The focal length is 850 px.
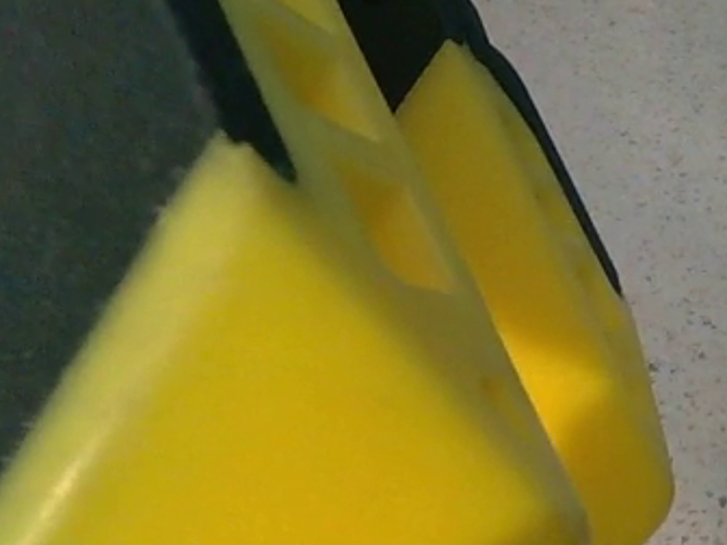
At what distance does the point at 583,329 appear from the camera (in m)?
0.09

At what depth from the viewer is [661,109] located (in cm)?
48.4

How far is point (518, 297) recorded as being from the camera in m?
0.09

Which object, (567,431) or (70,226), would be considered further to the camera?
(567,431)

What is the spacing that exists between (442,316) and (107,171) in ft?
0.08

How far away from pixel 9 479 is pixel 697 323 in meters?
0.35

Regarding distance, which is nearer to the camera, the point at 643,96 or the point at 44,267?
the point at 44,267

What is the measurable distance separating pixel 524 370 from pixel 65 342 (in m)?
0.05

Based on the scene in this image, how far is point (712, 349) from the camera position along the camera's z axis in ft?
1.16

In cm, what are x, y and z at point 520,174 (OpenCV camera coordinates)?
(1.8, -1.1, 9.8)

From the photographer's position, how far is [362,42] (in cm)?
11.1

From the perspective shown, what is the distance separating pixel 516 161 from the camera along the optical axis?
9.9 centimetres

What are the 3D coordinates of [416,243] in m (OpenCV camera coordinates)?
(0.004, -0.002, 0.066)

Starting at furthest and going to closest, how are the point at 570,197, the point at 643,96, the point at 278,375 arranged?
the point at 643,96 > the point at 570,197 > the point at 278,375

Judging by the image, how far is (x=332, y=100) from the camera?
6.8cm

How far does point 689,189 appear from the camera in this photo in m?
0.43

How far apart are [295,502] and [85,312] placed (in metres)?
0.02

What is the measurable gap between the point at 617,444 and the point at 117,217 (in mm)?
57

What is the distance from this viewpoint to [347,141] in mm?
63

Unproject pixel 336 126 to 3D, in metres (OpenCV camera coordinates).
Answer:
(-0.002, -0.010, 0.064)

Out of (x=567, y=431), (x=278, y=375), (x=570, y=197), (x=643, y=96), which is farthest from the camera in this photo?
(x=643, y=96)

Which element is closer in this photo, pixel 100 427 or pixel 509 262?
pixel 100 427

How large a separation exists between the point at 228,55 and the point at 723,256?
1.245ft
